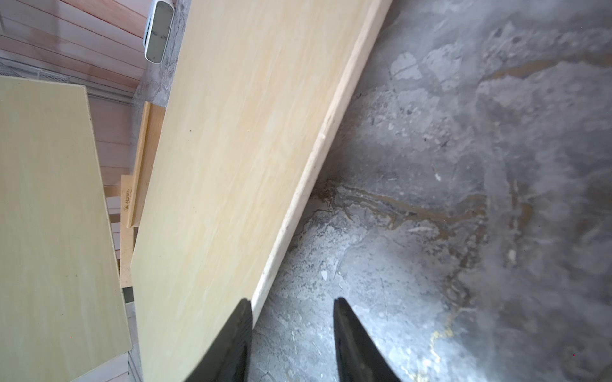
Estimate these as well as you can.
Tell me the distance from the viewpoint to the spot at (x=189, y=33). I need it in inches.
The spot at (x=189, y=33) sits about 10 in away.
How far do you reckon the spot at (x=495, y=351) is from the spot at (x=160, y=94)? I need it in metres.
Estimated: 0.55 m.
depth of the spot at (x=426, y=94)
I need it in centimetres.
Roughly 11 cm.
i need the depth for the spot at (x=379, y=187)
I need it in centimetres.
12 cm from the camera.
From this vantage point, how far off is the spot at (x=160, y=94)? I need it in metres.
Looks like 0.42 m.
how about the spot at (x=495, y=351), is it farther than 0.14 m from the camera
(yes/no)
no
